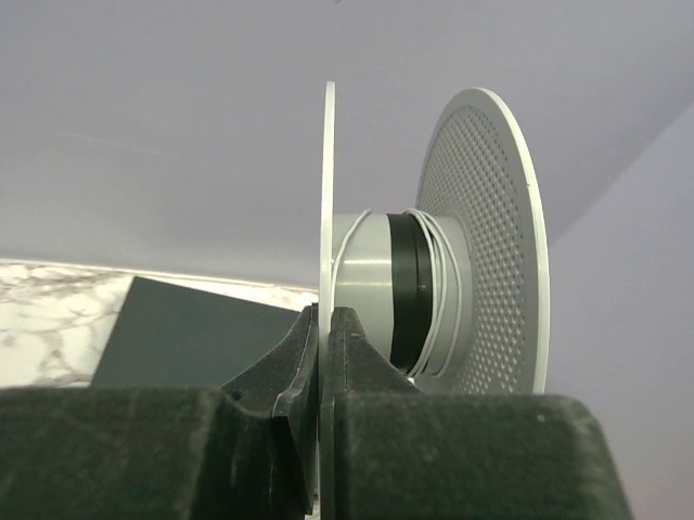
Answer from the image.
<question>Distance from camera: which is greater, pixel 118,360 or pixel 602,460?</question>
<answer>Pixel 118,360</answer>
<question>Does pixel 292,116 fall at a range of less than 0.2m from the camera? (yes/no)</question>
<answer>No</answer>
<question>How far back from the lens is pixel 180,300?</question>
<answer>~0.661m</answer>
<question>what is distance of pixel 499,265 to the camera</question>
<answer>~0.148m</answer>
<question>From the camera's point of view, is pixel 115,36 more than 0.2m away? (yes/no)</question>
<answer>Yes</answer>
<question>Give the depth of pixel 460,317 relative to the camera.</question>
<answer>~0.171m</answer>
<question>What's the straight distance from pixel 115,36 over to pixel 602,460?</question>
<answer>~0.573m</answer>
